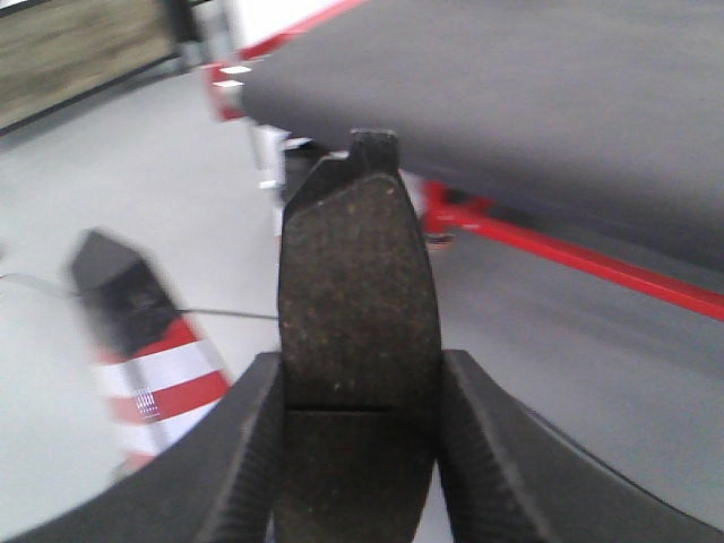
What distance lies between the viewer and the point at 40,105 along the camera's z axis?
246.6cm

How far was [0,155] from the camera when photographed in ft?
7.968

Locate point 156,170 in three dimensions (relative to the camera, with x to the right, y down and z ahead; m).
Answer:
(-0.826, -0.342, 2.265)

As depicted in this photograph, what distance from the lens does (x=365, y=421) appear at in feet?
0.388

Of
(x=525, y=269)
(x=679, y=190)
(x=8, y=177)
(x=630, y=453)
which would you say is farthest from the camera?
(x=8, y=177)

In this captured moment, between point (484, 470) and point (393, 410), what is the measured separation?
0.037 metres

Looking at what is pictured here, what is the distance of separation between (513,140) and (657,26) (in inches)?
12.99

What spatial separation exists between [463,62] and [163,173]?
1746mm

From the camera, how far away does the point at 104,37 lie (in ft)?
8.389

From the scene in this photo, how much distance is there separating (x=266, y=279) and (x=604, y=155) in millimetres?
1290

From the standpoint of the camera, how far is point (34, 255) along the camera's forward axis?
6.163ft

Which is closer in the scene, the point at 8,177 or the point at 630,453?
the point at 630,453

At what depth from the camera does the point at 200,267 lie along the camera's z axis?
1.790m

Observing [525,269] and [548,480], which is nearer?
[548,480]

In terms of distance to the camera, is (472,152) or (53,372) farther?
(53,372)

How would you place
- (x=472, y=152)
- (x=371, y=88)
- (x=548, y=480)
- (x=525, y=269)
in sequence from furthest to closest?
(x=525, y=269) > (x=371, y=88) > (x=472, y=152) > (x=548, y=480)

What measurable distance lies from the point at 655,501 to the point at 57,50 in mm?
2863

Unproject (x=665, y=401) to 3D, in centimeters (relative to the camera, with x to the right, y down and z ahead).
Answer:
(70.6, 34.0, 130.2)

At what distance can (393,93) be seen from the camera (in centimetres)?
74.9

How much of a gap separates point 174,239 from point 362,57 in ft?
4.187

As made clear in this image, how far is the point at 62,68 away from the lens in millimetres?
2474

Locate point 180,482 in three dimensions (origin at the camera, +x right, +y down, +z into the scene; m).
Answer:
(-0.024, 0.030, 0.074)

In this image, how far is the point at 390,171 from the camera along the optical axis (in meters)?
0.120
